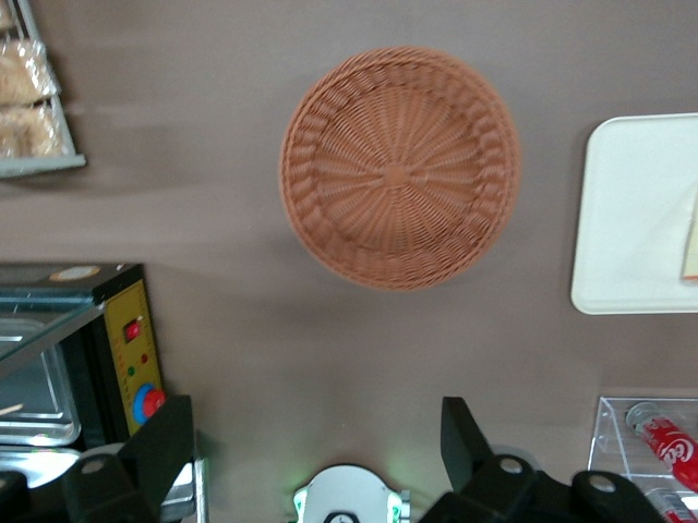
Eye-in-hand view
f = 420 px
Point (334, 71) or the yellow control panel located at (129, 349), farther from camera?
That's the yellow control panel located at (129, 349).

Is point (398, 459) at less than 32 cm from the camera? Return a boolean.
False

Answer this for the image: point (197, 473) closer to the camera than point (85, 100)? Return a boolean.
False

